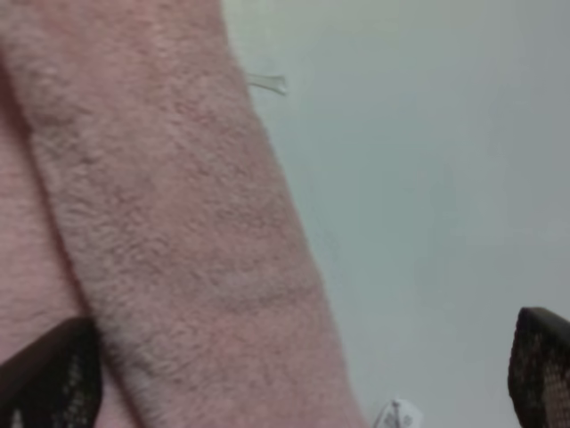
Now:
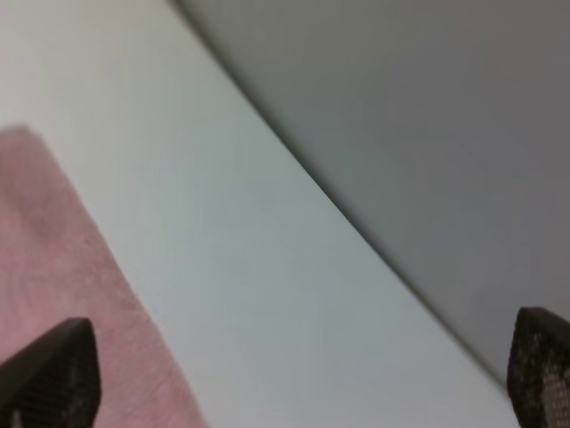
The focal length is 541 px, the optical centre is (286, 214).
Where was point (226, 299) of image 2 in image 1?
[490, 141]
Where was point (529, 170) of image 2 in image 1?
out of view
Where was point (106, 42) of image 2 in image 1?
out of view
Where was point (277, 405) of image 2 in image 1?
[514, 296]
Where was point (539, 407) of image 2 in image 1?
on the gripper
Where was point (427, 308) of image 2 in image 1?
out of view
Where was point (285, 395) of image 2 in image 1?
[525, 288]
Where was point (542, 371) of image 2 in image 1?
on the gripper
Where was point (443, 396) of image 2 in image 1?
out of view
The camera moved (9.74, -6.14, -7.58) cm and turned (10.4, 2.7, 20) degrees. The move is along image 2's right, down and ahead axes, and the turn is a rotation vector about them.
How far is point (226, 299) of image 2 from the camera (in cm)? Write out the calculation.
Same point in image 1: (490, 141)
Lens distortion: small
Without the rotation = (490, 141) rotated by (-10.4, -2.7, -20) degrees = (439, 179)
Disparity in x = 439 − 226 = 213 px
Pixels from centre = 439 − 286 = 153 px
Depth = (focal length × move right − pixels from centre × move ahead) / disparity = (541 × 9.74 − 153 × (-7.58)) / 213 = (5269.34 − (-1159.74)) / 213 = 6429.08 / 213 = 30.2 cm
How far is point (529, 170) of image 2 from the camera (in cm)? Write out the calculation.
Same point in image 1: out of view, so can't triangulate
Depth by eye ≈ 26.4 cm
